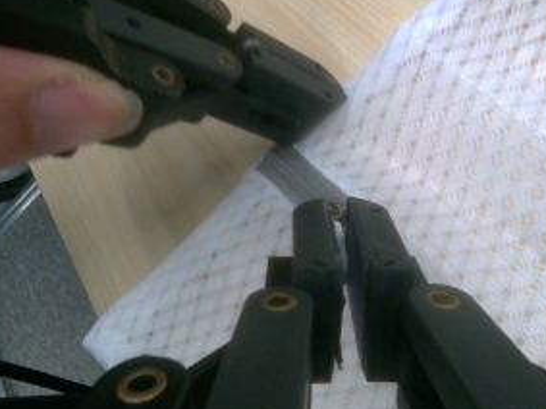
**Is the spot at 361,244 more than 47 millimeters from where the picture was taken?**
Yep.

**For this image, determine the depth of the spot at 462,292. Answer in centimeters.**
6.9

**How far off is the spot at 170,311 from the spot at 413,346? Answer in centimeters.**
10.2

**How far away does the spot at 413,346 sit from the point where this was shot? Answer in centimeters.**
6.4

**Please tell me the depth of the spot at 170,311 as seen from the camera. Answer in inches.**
5.8

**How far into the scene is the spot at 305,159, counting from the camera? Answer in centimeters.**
14.5

